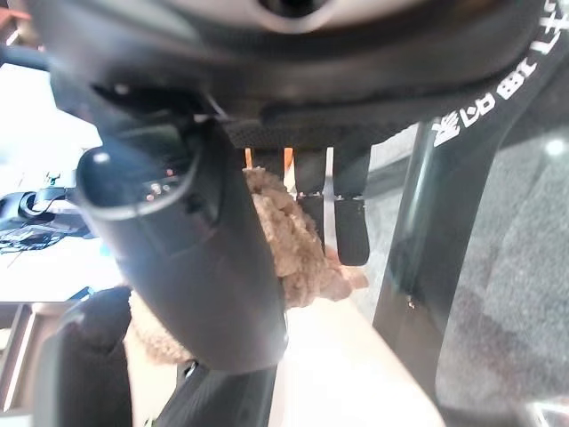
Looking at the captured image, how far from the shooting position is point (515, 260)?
0.488 meters

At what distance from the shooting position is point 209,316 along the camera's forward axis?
69mm

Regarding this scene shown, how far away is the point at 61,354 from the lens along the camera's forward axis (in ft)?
0.425

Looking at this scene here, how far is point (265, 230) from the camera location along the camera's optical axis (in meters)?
0.096

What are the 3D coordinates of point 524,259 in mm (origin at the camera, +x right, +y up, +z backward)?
(432, -64, -475)

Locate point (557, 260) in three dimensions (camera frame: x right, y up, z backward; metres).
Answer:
(0.448, -0.060, -0.427)

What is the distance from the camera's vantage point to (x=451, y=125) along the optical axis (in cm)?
24.0

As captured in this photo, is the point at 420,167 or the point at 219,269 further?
the point at 420,167

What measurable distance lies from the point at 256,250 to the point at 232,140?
3.4 centimetres

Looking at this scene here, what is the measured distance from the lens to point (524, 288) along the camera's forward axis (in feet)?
1.538

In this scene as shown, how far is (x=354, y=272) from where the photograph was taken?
145 mm

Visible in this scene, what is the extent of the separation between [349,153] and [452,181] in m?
0.197

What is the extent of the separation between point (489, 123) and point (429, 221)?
0.336ft

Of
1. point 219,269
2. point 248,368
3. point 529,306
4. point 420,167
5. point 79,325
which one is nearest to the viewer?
point 219,269

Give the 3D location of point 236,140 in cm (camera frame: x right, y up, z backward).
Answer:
(-1.4, 2.5, -8.0)

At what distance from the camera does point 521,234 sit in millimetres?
482

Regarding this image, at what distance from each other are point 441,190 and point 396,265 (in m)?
0.096

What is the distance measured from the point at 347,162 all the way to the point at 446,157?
0.618 ft

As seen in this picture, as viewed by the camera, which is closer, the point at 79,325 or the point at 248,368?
the point at 248,368

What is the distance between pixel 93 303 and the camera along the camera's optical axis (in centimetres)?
15.4

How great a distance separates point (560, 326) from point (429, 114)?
1.892ft

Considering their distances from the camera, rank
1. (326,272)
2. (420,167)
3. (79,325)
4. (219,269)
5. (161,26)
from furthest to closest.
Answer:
(420,167) > (79,325) > (326,272) > (219,269) > (161,26)

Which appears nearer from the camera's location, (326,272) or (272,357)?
(272,357)
